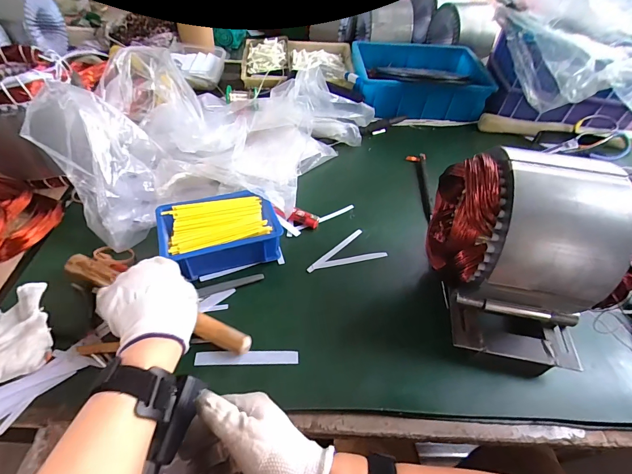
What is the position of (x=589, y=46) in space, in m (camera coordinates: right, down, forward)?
(0.475, -0.331, 0.580)

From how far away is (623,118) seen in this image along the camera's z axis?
702 mm

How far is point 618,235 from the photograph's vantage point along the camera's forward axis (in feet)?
0.926

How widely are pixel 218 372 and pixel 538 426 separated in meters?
0.341

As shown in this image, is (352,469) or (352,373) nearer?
(352,469)

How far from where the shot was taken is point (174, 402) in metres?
0.294

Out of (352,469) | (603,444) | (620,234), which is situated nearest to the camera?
(352,469)

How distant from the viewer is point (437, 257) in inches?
14.92

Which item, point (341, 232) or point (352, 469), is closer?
point (352, 469)

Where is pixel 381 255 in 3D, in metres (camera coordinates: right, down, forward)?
(0.094, 0.027, 0.479)

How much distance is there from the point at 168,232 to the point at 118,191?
0.083m

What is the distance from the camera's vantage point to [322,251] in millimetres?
475

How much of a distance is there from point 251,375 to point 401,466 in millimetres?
170

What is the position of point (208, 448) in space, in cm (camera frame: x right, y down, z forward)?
(-9.6, 19.0, 30.0)

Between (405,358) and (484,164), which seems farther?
(405,358)

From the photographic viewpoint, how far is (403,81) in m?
0.681

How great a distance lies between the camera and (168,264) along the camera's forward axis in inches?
13.53

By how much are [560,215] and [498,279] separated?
12.4 cm

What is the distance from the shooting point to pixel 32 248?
451mm

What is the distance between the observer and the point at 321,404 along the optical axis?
34.6cm

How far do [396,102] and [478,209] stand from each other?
501 millimetres

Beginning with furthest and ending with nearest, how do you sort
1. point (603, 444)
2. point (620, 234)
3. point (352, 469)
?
point (603, 444) > point (620, 234) > point (352, 469)

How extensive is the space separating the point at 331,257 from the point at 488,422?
0.260 metres
